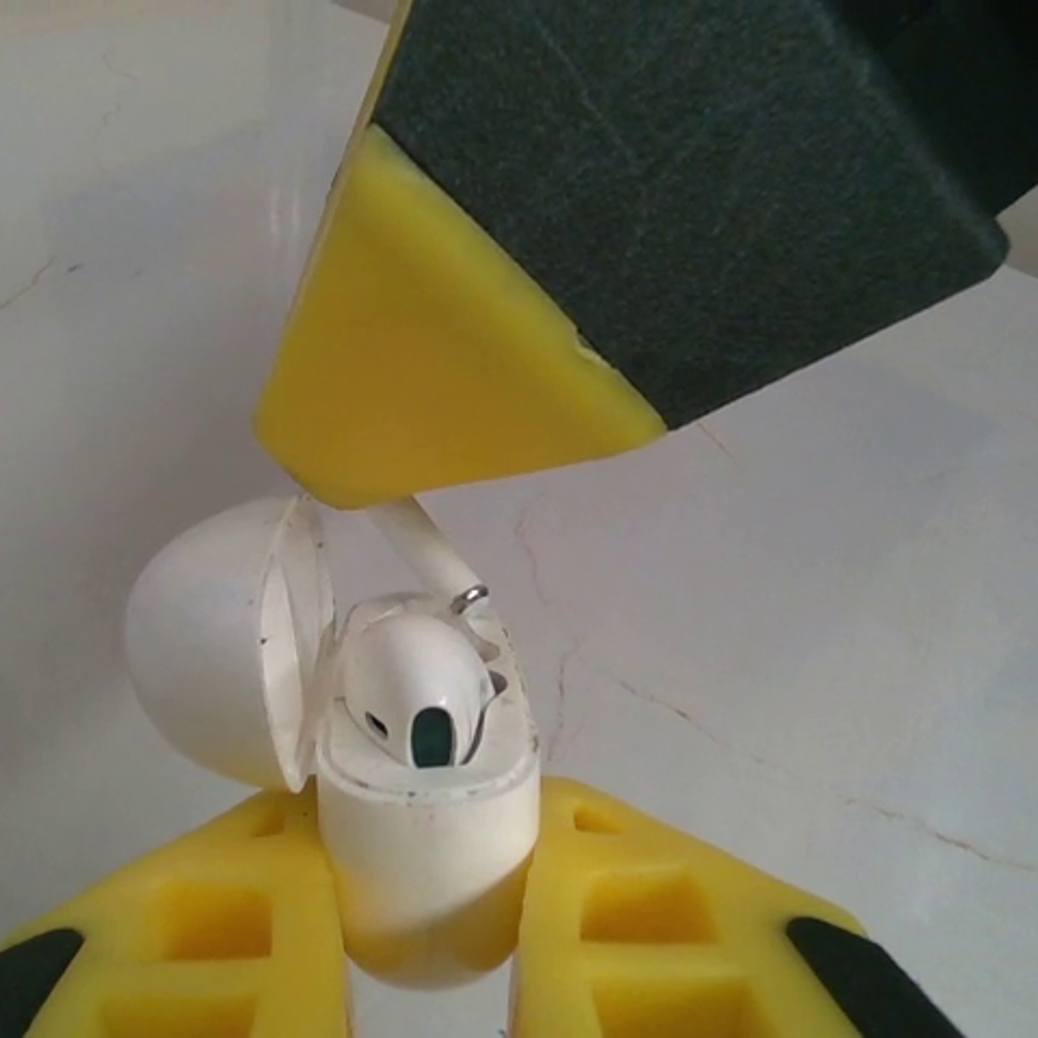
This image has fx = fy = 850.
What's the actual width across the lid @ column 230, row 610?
Roughly 1.8 centimeters
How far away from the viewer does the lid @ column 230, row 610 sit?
Roughly 7.0 centimeters
